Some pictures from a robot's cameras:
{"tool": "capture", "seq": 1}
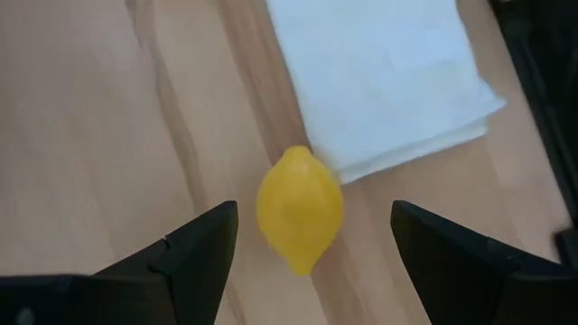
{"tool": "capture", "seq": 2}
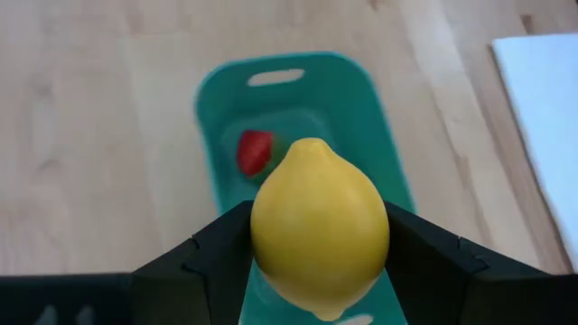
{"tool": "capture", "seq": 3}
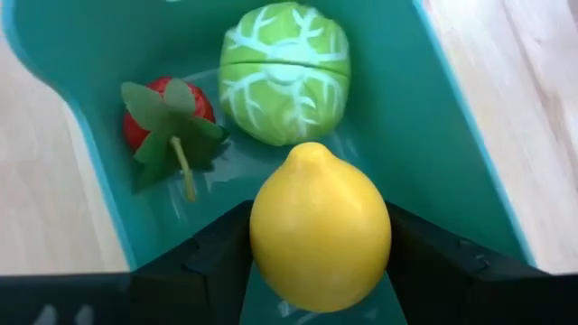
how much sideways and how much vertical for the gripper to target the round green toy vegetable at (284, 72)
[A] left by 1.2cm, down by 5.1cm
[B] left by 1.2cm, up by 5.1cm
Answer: B
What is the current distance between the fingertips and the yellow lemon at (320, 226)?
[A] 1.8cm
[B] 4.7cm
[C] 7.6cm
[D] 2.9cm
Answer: D
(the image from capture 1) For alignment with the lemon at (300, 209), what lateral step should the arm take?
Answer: Left by 0.6cm
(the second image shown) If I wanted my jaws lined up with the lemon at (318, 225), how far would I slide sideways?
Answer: Left by 0.2cm
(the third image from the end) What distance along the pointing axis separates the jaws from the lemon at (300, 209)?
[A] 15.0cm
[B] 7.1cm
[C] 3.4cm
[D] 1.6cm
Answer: C
